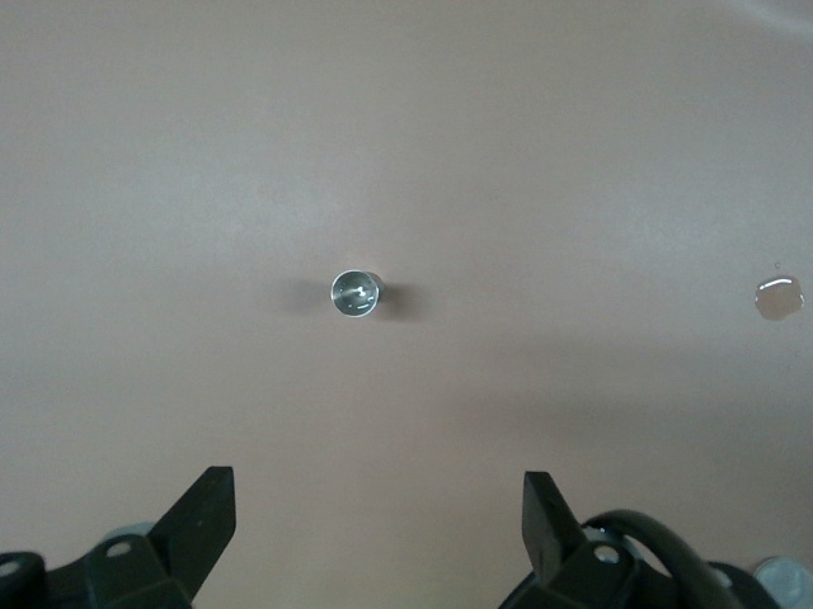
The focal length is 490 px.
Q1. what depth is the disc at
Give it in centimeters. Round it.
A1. 61 cm

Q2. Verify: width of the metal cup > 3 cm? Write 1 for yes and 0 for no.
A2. 1

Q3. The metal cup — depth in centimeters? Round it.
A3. 56 cm

